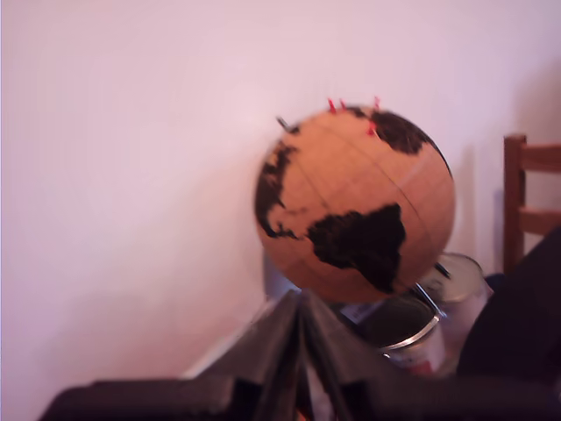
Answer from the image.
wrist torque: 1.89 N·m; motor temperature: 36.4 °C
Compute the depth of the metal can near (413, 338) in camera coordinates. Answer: ~52.7 cm
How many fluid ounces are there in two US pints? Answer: 32 US fluid ounces
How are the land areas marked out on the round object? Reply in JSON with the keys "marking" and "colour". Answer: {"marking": "solid continent shapes", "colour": "black"}
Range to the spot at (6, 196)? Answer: ~42.6 cm
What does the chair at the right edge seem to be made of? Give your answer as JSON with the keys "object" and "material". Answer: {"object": "chair", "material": "wood"}
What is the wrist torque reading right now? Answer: 1.89 N·m
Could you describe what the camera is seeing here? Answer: A tan globe with black continents and a few red pins stands in front of a pale wall, with metal cans just behind and below it. Part of a wooden chair and a dark shape show on the right. The dark gripper reaches in from the bottom of the view.
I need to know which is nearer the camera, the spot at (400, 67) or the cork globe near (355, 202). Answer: the cork globe near (355, 202)
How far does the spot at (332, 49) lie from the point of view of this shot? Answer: ~59.5 cm
